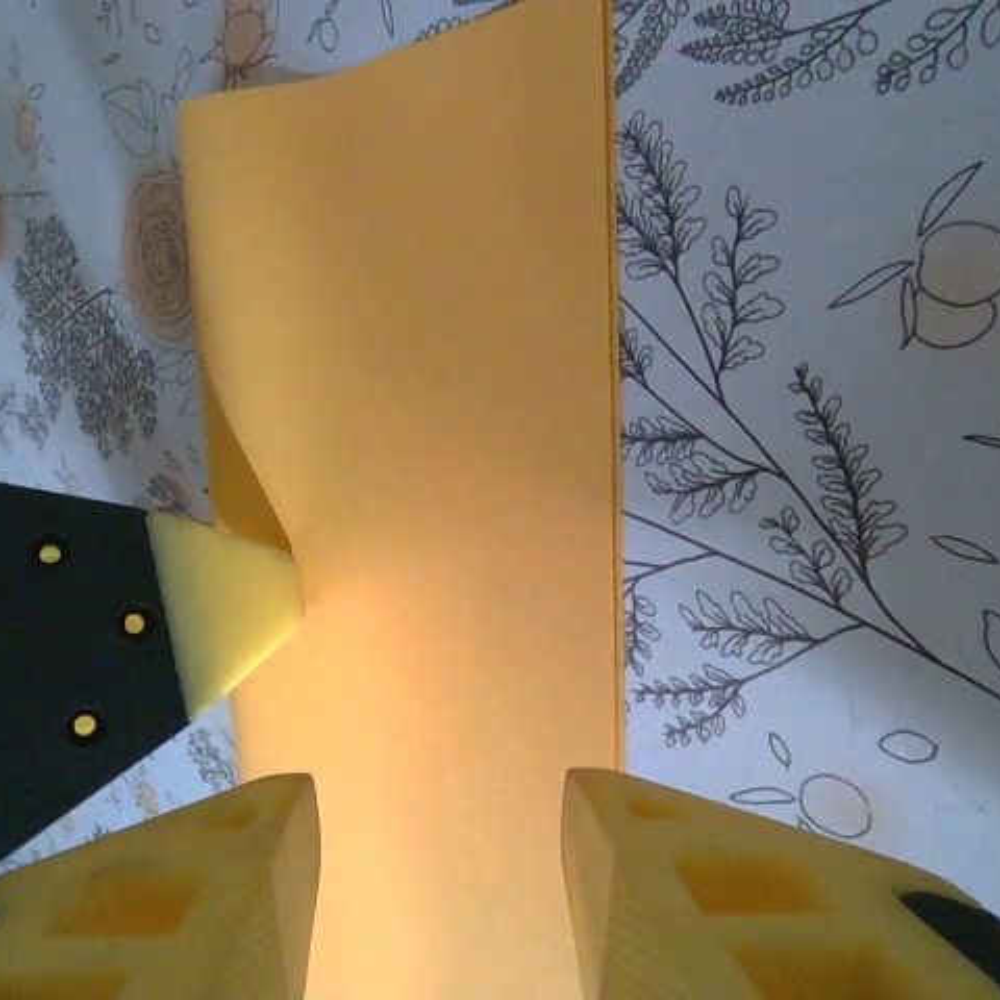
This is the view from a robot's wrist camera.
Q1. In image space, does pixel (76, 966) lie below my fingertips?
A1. Yes.

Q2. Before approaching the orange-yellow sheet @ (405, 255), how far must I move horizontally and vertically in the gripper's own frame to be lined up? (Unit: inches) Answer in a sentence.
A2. The sideways and vertical offset from the gripper's axis to the orange-yellow sheet @ (405, 255) is 0.2 inches left and 2.0 inches up.

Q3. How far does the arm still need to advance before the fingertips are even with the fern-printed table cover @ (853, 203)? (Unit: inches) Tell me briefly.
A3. Around 1.1 inches forward.

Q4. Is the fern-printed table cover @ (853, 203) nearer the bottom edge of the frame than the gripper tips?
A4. No.

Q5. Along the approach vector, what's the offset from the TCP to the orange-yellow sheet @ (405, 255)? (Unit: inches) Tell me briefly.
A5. 3.0 inches more.

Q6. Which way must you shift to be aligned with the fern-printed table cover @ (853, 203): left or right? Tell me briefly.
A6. Looks like right.

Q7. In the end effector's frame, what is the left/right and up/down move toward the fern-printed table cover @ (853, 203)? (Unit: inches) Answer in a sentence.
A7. The gripper should go 1.9 inches right and 2.5 inches up.

